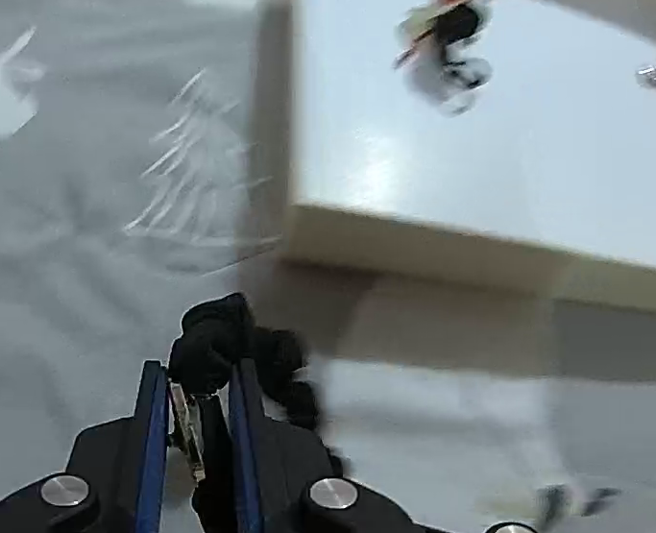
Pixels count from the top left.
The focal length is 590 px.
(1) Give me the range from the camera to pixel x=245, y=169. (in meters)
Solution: Its depth is about 0.217 m.
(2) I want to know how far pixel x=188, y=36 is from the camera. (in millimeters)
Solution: Estimated at 245 mm.
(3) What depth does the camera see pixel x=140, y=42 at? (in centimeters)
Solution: Roughly 23.6 cm from the viewpoint.
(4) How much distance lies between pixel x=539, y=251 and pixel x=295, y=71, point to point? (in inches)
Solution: Around 4.4 in.
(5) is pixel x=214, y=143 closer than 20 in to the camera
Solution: yep
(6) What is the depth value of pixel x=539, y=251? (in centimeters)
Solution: It's roughly 19.2 cm from the lens.
